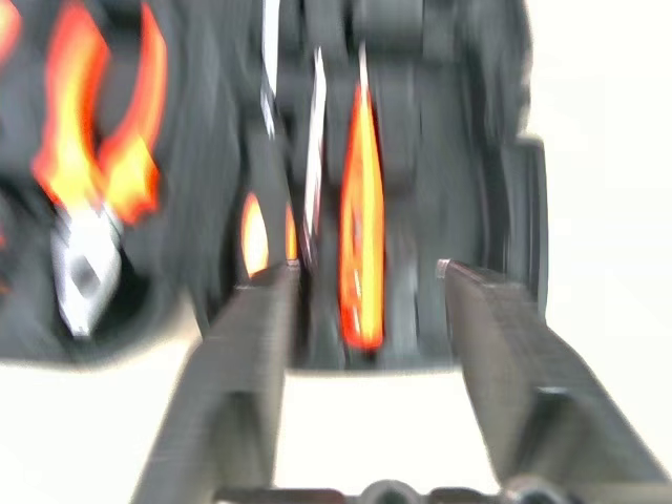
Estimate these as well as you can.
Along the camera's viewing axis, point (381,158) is 7.3 inches out.
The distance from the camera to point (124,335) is 6.3 inches.
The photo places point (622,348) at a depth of 7.9 inches.
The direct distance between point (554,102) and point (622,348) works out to 5.5 inches.
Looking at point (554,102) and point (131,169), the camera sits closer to point (131,169).
